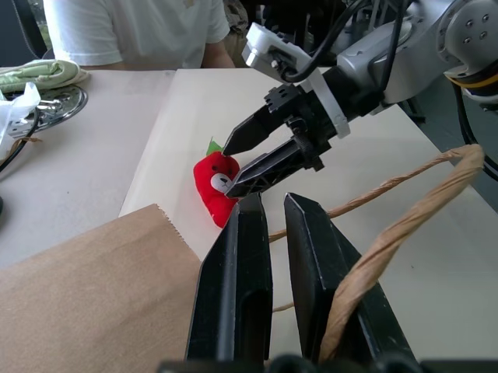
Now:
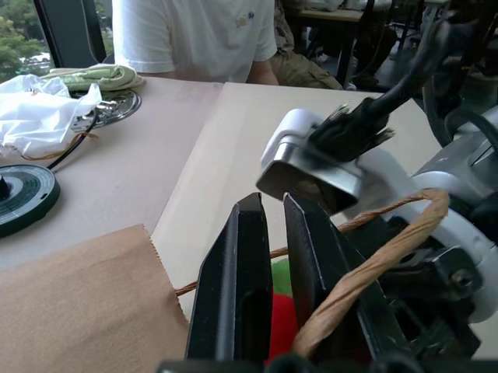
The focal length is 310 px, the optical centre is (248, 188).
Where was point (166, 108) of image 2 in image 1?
[116, 102]
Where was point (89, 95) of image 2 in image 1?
[25, 96]
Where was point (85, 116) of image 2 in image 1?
[24, 119]
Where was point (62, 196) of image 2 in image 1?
[6, 210]
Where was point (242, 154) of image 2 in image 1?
[200, 142]
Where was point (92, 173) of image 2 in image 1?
[39, 181]
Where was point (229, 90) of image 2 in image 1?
[181, 77]
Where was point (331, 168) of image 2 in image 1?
moved
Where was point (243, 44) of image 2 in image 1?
[193, 27]
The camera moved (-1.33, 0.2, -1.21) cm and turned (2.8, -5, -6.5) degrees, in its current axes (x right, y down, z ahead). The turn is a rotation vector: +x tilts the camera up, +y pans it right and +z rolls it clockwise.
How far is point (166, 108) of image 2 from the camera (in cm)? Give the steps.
Same point in image 1: (116, 102)
Lens distortion: small
Corrected for the turn = (116, 102) rotated by (-2.8, 5, 6.5) degrees = (157, 108)
Shift in x = 157 - 166 = -9 px, too small to triangulate
Estimated depth ≈ 54.6 cm
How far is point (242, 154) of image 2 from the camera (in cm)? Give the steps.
Same point in image 1: (200, 142)
Lens distortion: small
Corrected for the turn = (200, 142) rotated by (-2.8, 5, 6.5) degrees = (232, 154)
Shift in x = 232 - 242 = -10 px
Pixels from centre = 232 - 248 = -16 px
Depth = (focal length × move right - pixels from centre × move ahead) / shift = (310 × (-1.33) - (-16) × (-1.21)) / (-10) = (-412.3 - 19.36) / (-10) = -431.66 / (-10) = 43.2 cm
